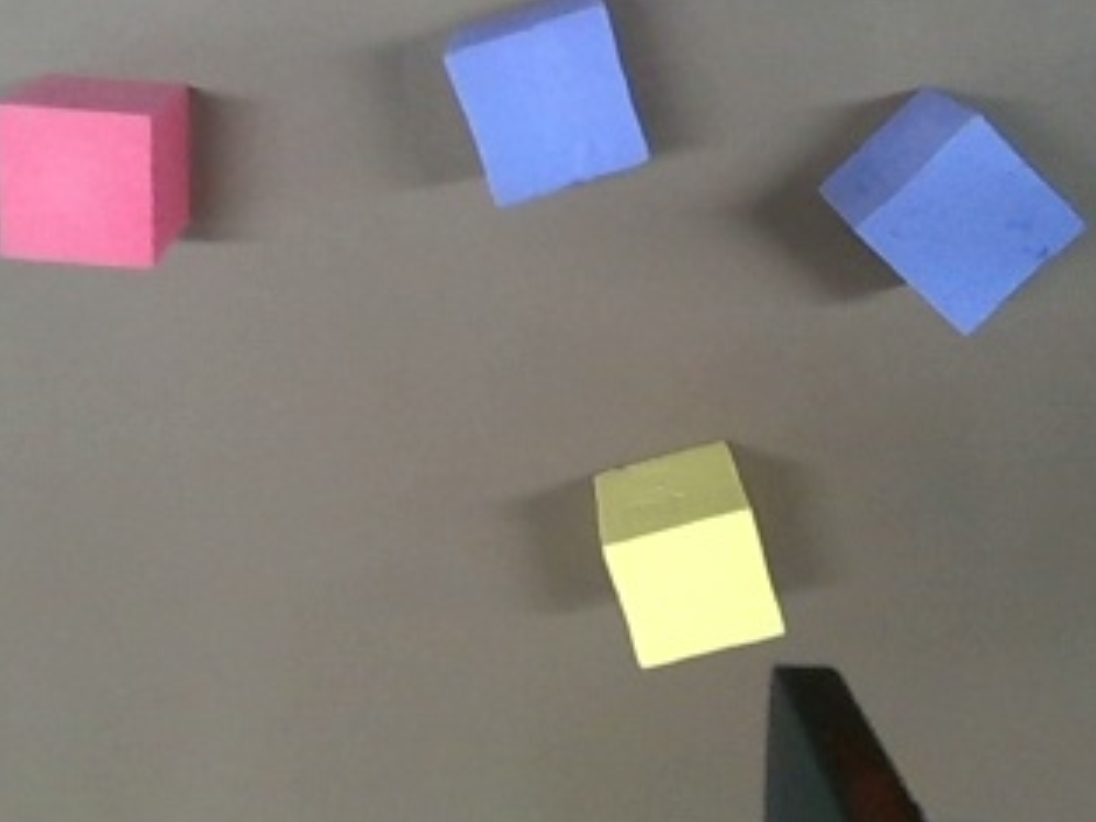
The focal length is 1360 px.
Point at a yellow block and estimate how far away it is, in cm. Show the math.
Location: (681, 543)
Edge pixels: (657, 461), (710, 650)
Apparent span = √((710 − 657)² + (650 − 461)²) = 196 px
True span ≈ 7.8 cm
Distance from the camera = focal length × true span ÷ apparent span = 1360 × 7.8 ÷ 196 = 54.1 cm
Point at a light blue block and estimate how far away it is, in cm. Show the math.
Location: (533, 71)
Edge pixels: (517, 13), (574, 182)
Apparent span = √((574 − 517)² + (182 − 13)²) = 178 px
True span ≈ 6.4 cm
Distance from the camera = focal length × true span ÷ apparent span = 1360 × 6.4 ÷ 178 = 48.9 cm
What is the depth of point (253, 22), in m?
0.54
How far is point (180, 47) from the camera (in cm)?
54.1
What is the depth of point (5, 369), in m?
0.58
